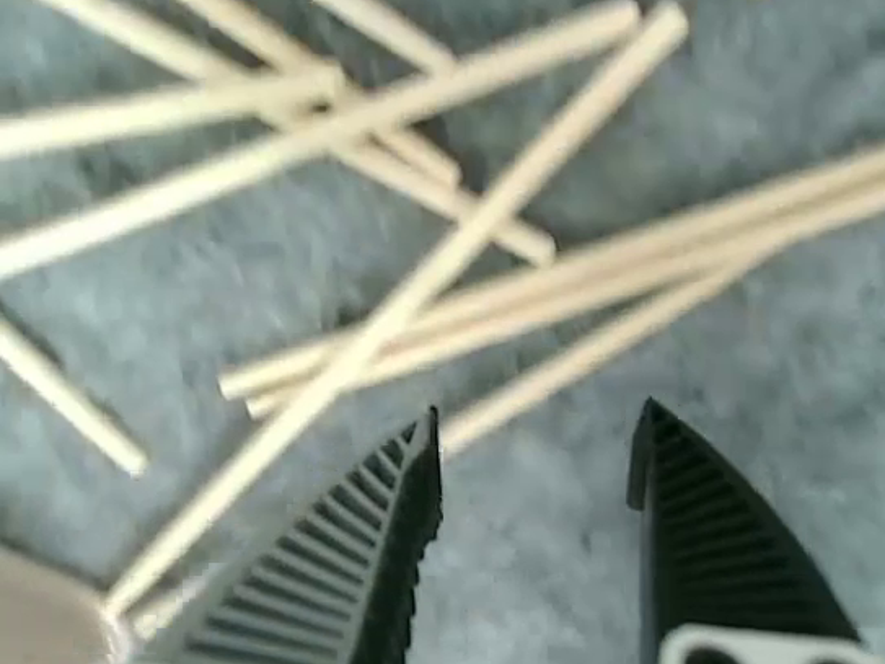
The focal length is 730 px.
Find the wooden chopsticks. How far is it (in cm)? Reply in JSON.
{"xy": [475, 227], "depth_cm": 16.2}
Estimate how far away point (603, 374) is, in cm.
17.6
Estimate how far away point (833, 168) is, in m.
0.157
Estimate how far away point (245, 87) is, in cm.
14.9
